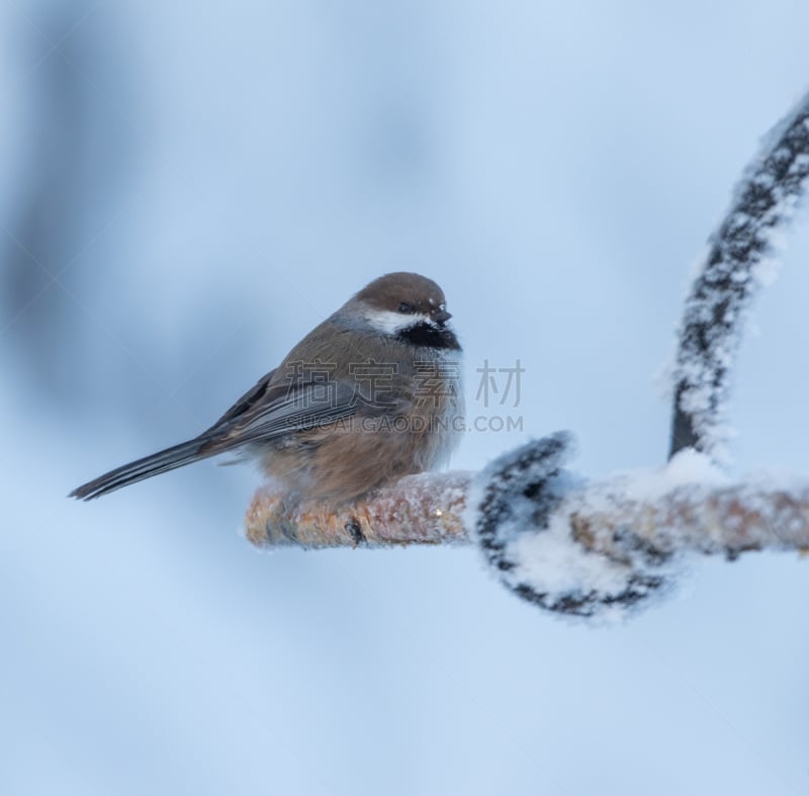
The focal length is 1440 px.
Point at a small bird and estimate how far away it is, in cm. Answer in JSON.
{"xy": [340, 403], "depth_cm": 44.5}
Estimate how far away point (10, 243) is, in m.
0.535
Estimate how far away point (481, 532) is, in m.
0.276
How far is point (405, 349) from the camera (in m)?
0.466
